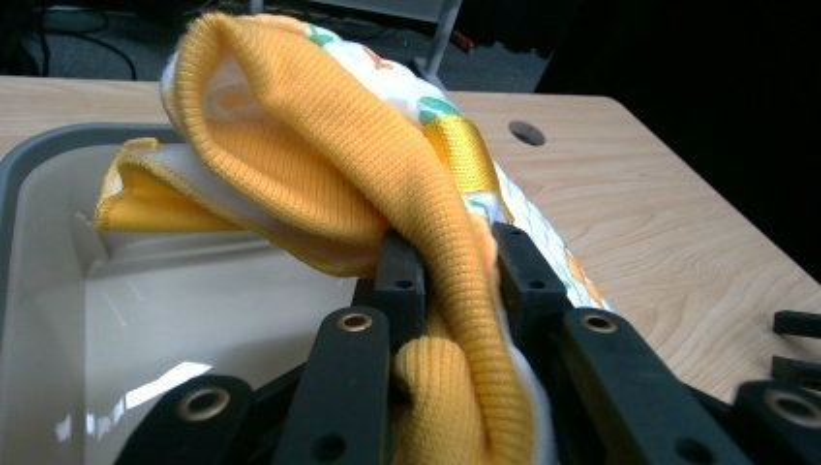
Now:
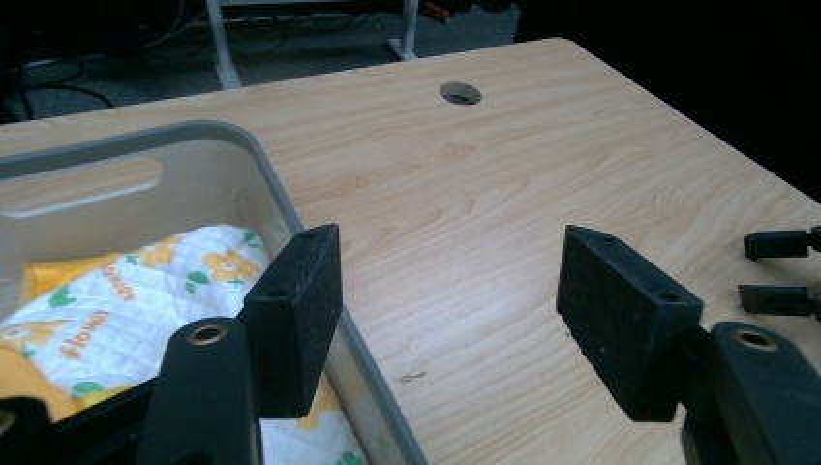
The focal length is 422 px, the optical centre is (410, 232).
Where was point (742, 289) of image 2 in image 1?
[775, 360]
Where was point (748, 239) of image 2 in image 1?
[778, 315]
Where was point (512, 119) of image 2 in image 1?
[572, 166]
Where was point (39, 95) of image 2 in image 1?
[59, 41]
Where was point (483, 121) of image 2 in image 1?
[547, 163]
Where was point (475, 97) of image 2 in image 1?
[538, 139]
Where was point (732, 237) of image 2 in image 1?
[760, 311]
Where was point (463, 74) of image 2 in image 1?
[527, 115]
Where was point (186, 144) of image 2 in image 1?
hidden
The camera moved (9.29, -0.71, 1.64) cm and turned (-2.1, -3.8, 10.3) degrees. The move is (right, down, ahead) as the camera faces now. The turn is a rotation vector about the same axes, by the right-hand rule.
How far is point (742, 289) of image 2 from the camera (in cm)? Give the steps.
Match in image 1: (775, 360)
Lens distortion: small
Corrected for the turn = (775, 360) rotated by (2.1, 3.8, -10.3) degrees = (841, 278)
Shift in x = 841 − 742 = 99 px
Pixels from centre = 841 − 410 = 431 px
Depth = (focal length × move right − pixels from centre × move ahead) / shift = (422 × 9.29 − 431 × 1.64) / 99 = (3920.38 − 706.84) / 99 = 3213.54 / 99 = 32.5 cm
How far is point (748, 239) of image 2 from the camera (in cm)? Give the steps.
Match in image 1: (778, 315)
Lens distortion: small
Corrected for the turn = (778, 315) rotated by (2.1, 3.8, -10.3) degrees = (837, 230)
Shift in x = 837 − 748 = 89 px
Pixels from centre = 837 − 410 = 427 px
Depth = (focal length × move right − pixels from centre × move ahead) / shift = (422 × 9.29 − 427 × 1.64) / 89 = (3920.38 − 700.28) / 89 = 3220.1 / 89 = 36.2 cm
